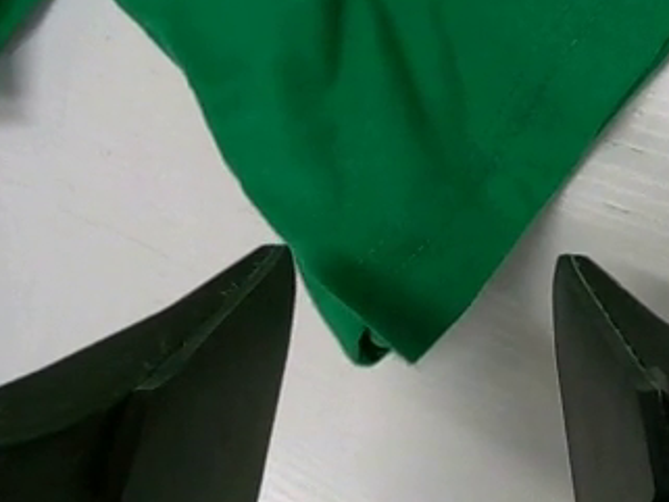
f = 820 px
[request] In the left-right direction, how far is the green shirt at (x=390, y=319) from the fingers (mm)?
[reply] 8 mm left
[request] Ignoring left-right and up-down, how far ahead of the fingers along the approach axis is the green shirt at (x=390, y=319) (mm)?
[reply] 11 mm
